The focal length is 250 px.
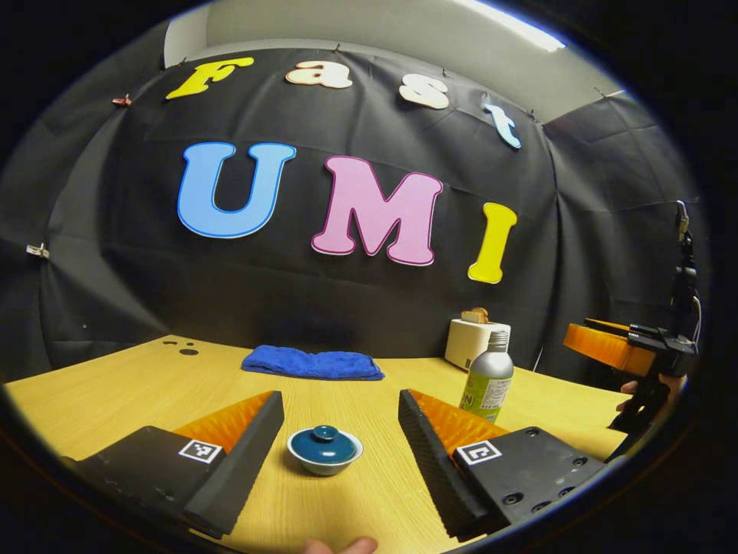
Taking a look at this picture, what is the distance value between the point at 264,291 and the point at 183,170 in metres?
0.481

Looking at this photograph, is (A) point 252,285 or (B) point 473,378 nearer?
(B) point 473,378

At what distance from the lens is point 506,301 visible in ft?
2.537

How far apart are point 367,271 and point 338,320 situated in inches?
6.80

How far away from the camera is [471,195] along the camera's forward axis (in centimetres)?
73.5

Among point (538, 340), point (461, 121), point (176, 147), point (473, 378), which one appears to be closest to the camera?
point (473, 378)

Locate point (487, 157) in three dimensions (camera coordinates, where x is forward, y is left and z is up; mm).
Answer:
(753, -469, 515)

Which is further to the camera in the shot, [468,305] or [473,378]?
[468,305]

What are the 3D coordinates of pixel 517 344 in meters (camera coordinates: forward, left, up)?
(0.792, -0.587, -0.289)

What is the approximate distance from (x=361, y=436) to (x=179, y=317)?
2.032 feet

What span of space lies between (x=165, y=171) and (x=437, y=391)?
971 millimetres

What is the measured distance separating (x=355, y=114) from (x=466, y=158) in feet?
1.385

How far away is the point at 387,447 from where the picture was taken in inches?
9.53

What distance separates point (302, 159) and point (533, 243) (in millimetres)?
882

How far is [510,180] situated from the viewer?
0.769 metres

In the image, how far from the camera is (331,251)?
639 mm

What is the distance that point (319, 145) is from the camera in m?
0.621

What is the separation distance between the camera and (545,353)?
0.813 metres

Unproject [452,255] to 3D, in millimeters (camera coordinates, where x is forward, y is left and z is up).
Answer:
(725, -260, 77)

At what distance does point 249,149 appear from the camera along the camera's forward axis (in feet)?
1.808

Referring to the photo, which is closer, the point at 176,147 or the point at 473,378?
the point at 473,378

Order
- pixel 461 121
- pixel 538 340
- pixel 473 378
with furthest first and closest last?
1. pixel 538 340
2. pixel 461 121
3. pixel 473 378

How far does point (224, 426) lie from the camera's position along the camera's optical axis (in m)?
0.083
